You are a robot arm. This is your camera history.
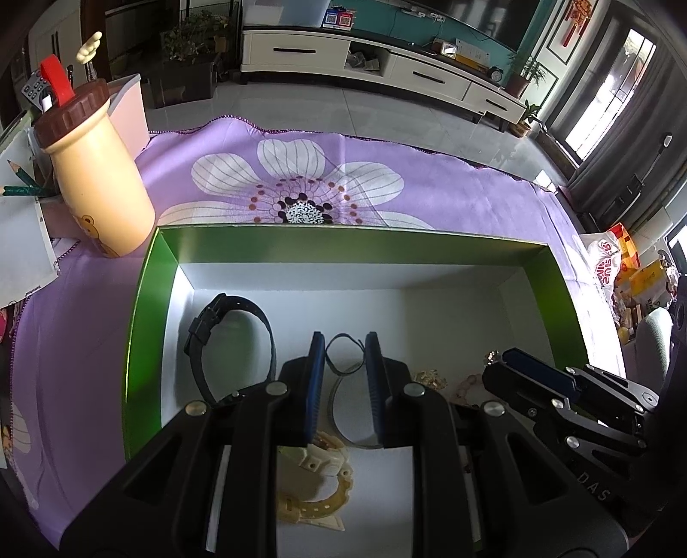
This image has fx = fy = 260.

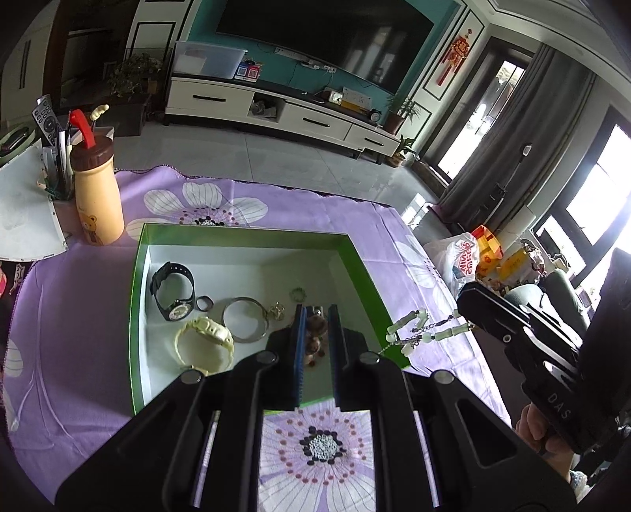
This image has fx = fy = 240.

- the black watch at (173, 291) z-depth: 25.8cm
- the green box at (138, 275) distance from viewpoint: 19.3cm
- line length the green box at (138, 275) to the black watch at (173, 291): 6.9cm
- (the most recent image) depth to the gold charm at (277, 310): 29.5cm
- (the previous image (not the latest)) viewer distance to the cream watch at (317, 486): 12.2cm
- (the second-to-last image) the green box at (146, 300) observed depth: 9.8cm
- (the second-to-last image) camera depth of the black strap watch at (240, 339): 16.1cm
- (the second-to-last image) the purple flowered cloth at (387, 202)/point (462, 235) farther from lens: The purple flowered cloth at (387, 202)
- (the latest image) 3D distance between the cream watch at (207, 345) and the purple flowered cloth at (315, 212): 33.8cm
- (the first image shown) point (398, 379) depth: 8.7cm
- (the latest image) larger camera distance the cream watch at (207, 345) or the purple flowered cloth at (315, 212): The purple flowered cloth
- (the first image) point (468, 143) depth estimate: 137.5cm
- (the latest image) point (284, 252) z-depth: 33.9cm
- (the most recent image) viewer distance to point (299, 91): 168.0cm
